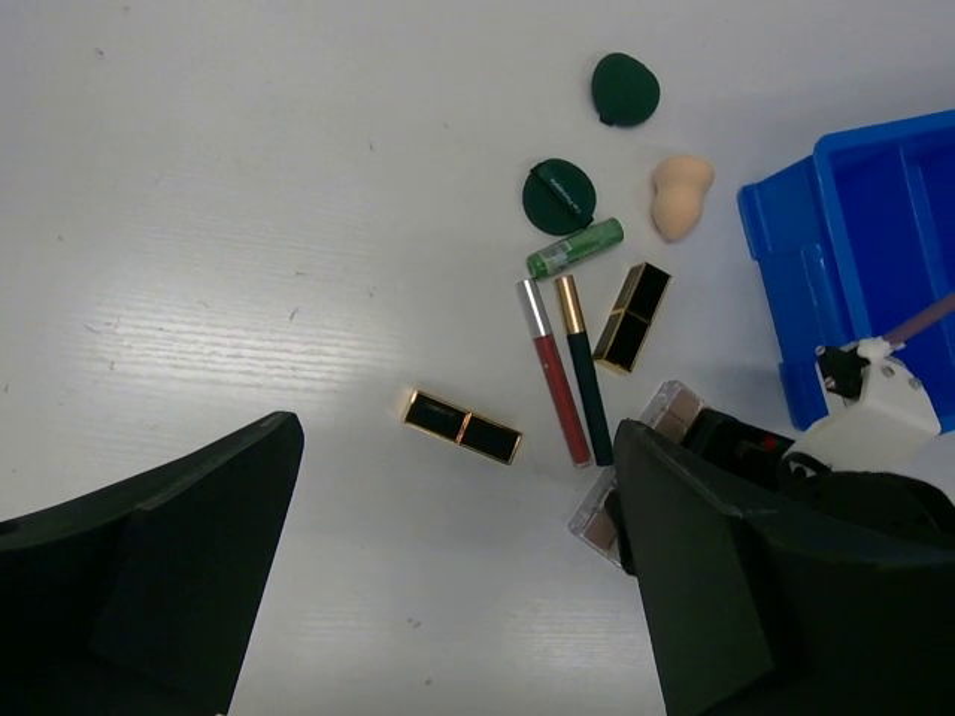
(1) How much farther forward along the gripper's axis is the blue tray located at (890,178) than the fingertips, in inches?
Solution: about 10.8 in
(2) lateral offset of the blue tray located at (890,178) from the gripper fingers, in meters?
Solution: right by 0.288 m
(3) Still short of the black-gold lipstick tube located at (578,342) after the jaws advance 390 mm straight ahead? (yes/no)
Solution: no
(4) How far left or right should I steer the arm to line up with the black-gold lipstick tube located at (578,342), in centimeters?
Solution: right by 7.2 cm
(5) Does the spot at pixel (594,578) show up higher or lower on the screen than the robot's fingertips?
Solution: lower
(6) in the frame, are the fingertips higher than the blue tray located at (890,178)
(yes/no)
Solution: no
